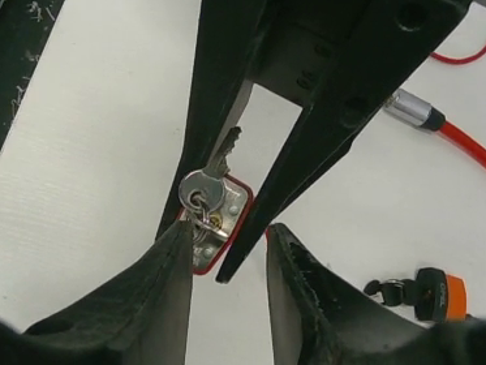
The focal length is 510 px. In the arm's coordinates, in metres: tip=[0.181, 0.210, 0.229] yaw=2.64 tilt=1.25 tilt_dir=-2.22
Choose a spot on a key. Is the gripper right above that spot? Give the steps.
Key: at (202, 196)
Where the gripper would land: (212, 244)
Offset right in the picture: about -0.005 m
Offset up in the picture: about 0.015 m
Picture right, in the arm's axes = (cos(yaw), sin(yaw)) = (cos(2.64), sin(2.64)) = (-0.877, 0.481)
Picture up, in the arm's axes = (-sin(yaw), cos(yaw)) = (-0.481, -0.877)
Move = offset right * picture right + offset up * picture up = -0.005 * (-0.877, 0.481) + 0.015 * (-0.481, -0.877) = (-0.003, -0.016) m
Goal = tip + move = (0.181, 0.210) + (-0.003, -0.016) = (0.178, 0.194) m
Length of the move = sqrt((-0.003)^2 + (-0.016)^2) = 0.016 m
Lined up (within 0.02 m)? 0.016 < 0.02, so yes
